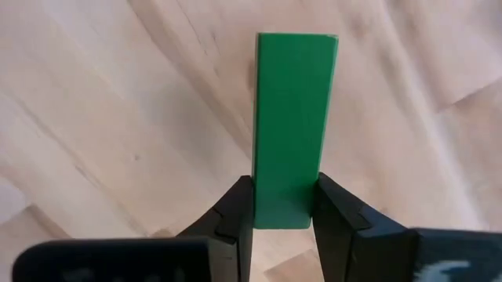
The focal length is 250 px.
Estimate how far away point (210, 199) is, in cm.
15.4
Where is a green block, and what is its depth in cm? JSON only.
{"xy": [295, 56], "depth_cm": 8.0}
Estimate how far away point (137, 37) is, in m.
0.122
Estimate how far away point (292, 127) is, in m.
0.088
